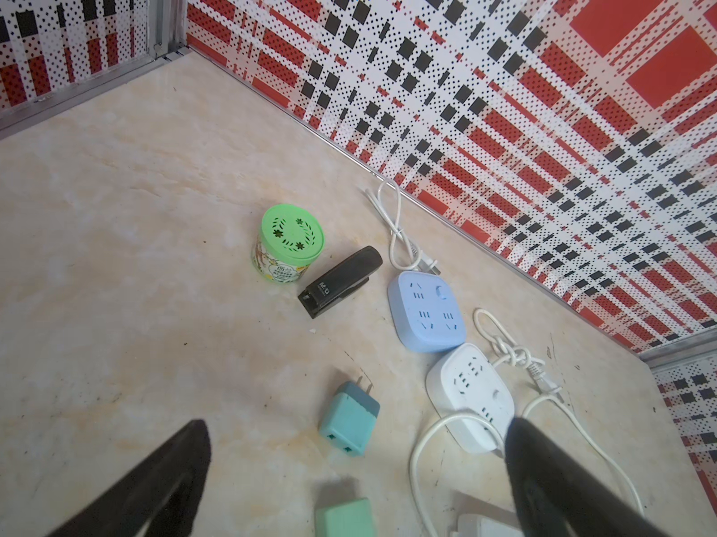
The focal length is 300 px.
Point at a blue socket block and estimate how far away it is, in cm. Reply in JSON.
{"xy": [352, 415], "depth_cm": 27.2}
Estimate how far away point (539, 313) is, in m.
0.583
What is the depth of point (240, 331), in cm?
28.7
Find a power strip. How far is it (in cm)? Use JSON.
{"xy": [465, 385], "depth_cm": 35.5}
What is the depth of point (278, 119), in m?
0.490
